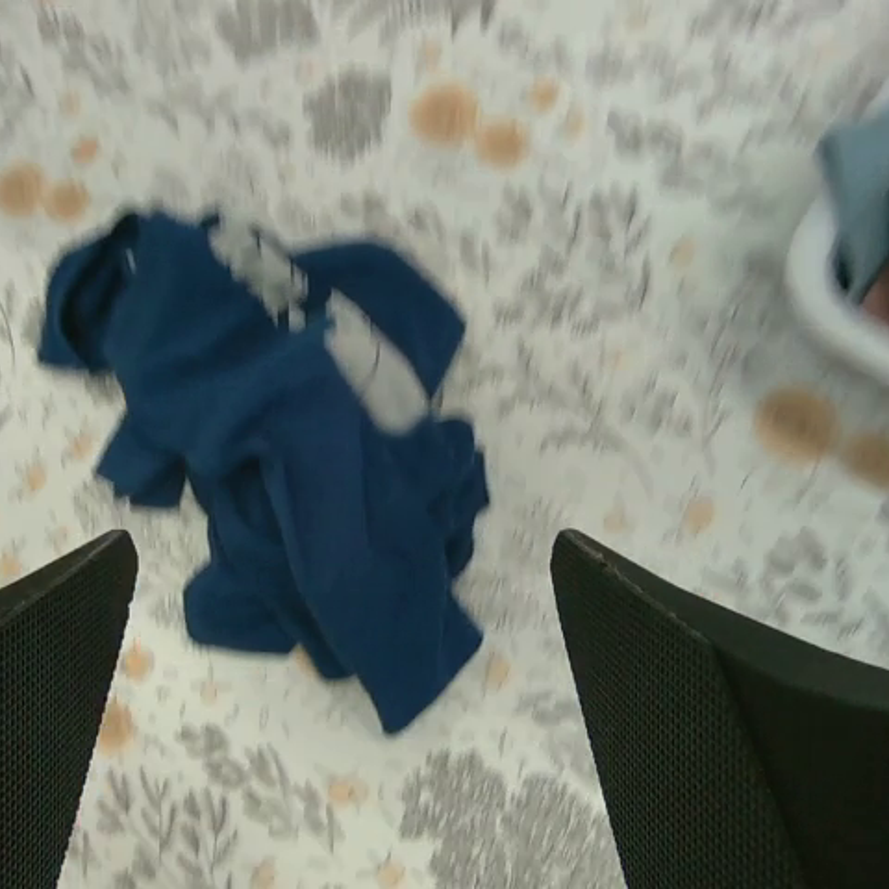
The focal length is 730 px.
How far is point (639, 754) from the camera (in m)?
0.105
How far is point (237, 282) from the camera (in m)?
0.371
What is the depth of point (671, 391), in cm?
38.2
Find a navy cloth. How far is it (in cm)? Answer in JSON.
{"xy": [341, 517], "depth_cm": 32.8}
